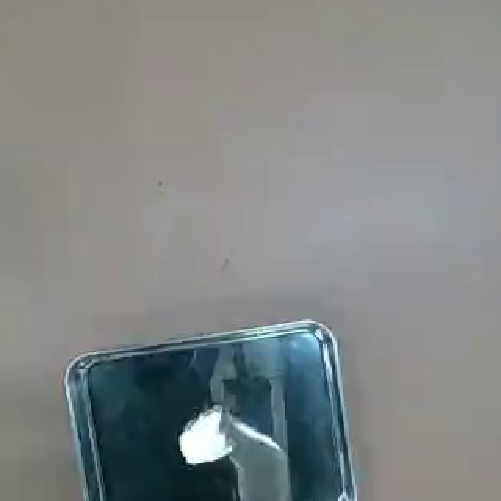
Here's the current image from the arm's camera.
Could you tell me the width of the small white scrap at [204, 443] (inches)? Answer: around 1.8 inches
If I'm looking through this camera, how far away is the small white scrap at [204, 443] (inches)? Answer: around 23.5 inches
